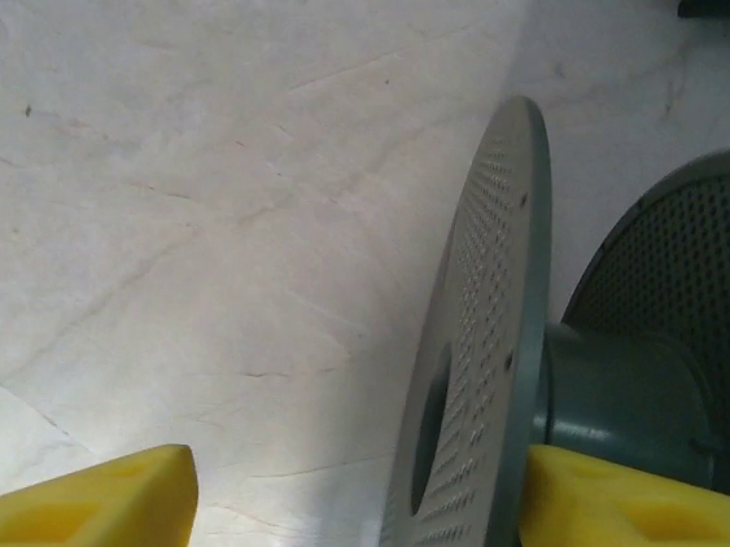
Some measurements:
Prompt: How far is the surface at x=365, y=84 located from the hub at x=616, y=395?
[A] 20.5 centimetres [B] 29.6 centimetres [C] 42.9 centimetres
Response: A

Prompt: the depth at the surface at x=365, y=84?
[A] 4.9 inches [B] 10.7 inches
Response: B

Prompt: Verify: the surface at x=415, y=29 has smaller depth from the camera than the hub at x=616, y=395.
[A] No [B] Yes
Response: A

